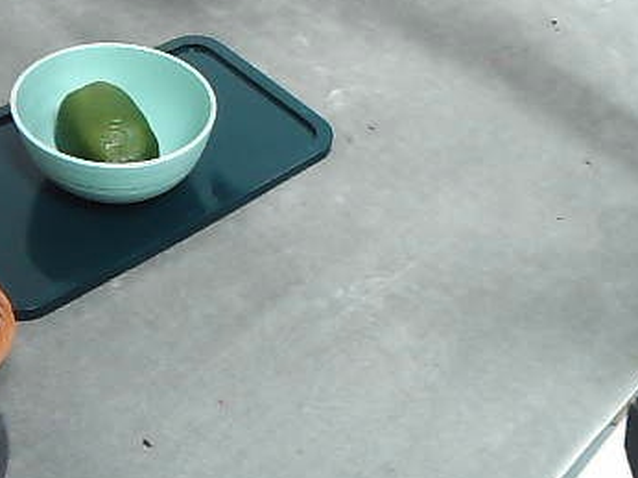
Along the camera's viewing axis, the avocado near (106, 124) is 51.3 cm out.
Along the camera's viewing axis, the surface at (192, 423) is 43.5 cm out.
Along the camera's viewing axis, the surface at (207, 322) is 48.2 cm out.
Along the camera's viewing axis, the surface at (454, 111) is 66.0 cm out.
